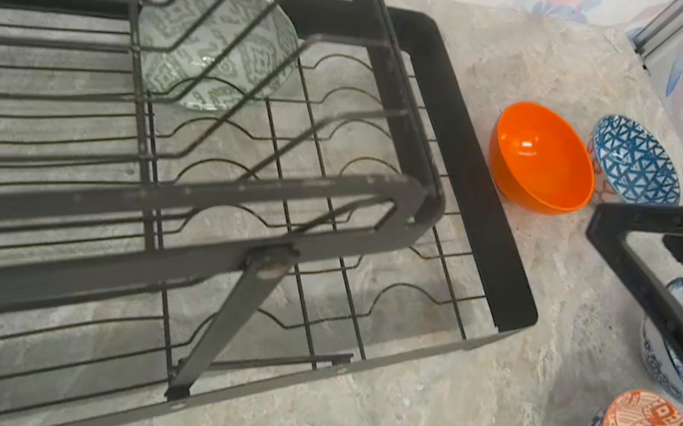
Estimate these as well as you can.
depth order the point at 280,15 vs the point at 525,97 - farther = point at 525,97
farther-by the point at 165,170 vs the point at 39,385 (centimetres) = 5.6
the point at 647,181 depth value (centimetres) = 55.3
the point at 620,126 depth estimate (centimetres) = 54.4
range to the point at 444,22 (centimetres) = 58.3
